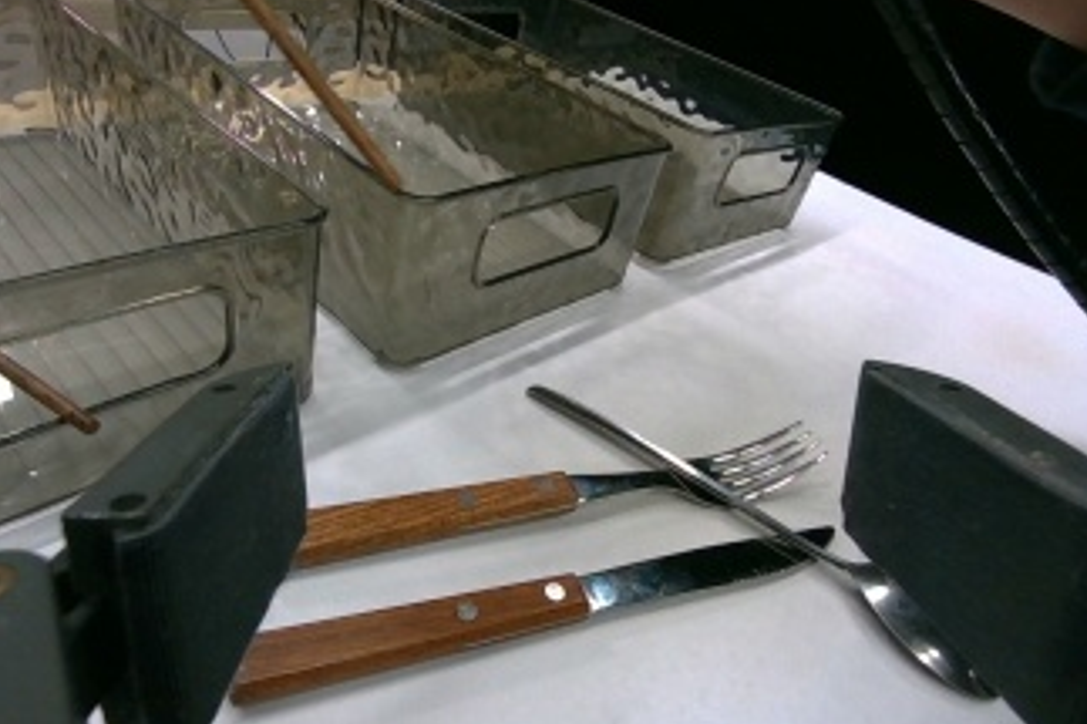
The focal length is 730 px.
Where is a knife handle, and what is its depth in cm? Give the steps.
Location: (301, 658)
Endpoints: (401, 608), (412, 660)
Apparent span = √((412 − 401)² + (660 − 608)²) = 53 px
Actual span ≈ 1.4 cm
Depth = focal length × actual span ÷ apparent span = 730 × 1.4 ÷ 53 = 19.3 cm
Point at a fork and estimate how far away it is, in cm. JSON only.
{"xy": [378, 527], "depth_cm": 21.7}
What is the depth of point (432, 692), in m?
0.190
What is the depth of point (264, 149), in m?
0.302
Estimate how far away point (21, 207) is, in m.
0.326
